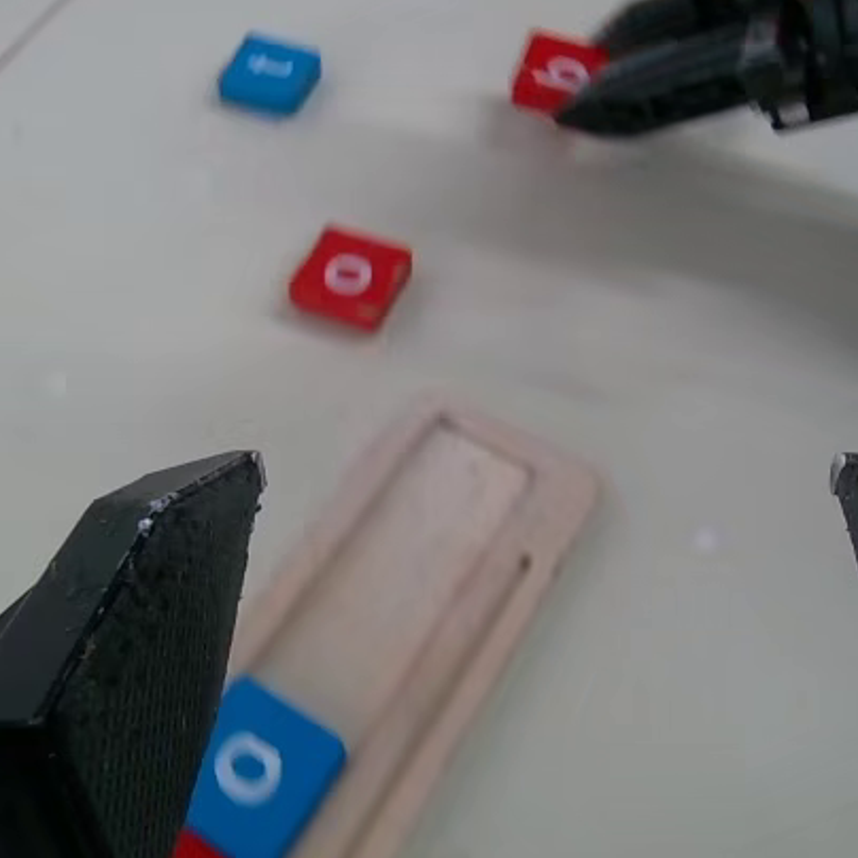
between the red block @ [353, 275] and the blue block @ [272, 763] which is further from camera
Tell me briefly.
I'd go with the red block.
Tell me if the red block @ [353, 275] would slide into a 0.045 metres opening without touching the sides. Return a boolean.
true
